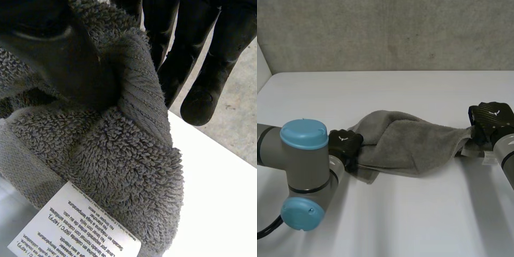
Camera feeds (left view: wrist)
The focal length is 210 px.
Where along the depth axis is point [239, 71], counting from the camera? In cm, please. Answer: 57.2
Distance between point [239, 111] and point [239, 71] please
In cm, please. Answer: 11.0
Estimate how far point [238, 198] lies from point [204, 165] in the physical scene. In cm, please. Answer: 9.2
